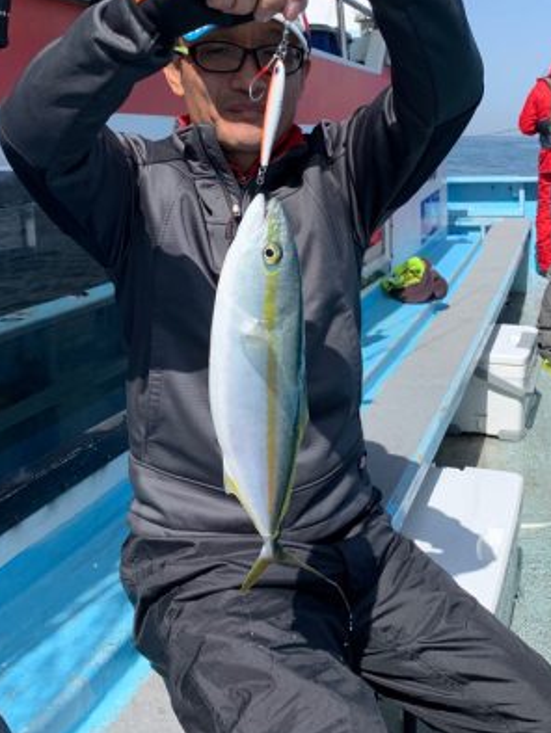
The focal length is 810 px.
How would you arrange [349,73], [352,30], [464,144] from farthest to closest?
[464,144], [352,30], [349,73]

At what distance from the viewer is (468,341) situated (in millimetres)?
5558

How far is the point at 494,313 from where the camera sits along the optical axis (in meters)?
6.41

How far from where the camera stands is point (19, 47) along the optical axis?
9.08ft

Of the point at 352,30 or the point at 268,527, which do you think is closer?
the point at 268,527

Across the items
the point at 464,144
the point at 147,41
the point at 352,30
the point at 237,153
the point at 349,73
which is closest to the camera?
the point at 147,41

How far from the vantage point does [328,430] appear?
7.34ft

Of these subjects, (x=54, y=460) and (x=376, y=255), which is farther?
(x=376, y=255)

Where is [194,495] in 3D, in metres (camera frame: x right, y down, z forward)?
(-0.21, 0.34, 2.18)

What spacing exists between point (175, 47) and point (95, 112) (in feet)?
0.98

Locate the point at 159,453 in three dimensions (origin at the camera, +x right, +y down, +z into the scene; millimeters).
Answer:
(-307, 226, 2188)

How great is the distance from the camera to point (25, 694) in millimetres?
2546

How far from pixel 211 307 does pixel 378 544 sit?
0.82 m

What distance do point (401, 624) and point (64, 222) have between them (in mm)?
1363

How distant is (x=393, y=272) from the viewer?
7.54 metres

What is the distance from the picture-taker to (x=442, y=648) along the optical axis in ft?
7.10

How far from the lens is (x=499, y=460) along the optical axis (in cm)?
557

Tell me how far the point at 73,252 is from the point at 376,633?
6.37 feet

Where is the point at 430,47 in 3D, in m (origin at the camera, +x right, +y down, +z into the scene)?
(0.38, -0.79, 1.94)

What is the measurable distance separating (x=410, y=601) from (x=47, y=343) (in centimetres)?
184

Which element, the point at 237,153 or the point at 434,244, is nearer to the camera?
the point at 237,153

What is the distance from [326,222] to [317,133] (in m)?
0.33

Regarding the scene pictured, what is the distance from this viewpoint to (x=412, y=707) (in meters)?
2.23
